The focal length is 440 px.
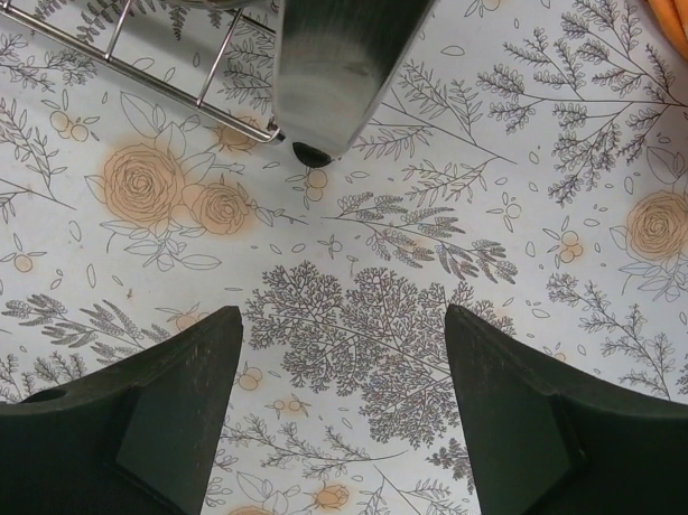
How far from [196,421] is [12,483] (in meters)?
0.054

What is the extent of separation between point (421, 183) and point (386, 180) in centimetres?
1.9

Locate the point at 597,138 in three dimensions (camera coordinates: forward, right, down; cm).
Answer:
(22.9, 13.4, -6.3)

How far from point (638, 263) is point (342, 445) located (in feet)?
0.659

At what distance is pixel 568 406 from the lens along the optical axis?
0.219 ft

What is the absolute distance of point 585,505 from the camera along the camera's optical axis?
66 millimetres

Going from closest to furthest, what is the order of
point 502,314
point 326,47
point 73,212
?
point 326,47 → point 73,212 → point 502,314

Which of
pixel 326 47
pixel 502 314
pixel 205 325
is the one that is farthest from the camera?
pixel 502 314

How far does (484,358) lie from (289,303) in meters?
0.149

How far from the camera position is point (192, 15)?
0.681ft

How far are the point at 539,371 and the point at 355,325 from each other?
0.533 feet

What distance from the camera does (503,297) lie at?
0.247 meters

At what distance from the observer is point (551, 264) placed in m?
0.244

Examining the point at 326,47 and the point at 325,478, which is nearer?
the point at 326,47

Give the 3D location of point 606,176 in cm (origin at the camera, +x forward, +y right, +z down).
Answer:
(23.4, 14.1, -4.4)

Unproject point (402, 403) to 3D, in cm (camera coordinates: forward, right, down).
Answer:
(25.8, 3.5, 8.6)

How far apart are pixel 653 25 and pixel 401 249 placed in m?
0.169

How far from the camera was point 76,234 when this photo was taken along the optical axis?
0.747 ft

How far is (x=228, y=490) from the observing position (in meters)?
0.266

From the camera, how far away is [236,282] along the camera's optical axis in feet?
0.780

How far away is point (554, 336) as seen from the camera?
25.4cm

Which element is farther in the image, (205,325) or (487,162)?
(487,162)

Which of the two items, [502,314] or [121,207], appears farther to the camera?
[502,314]
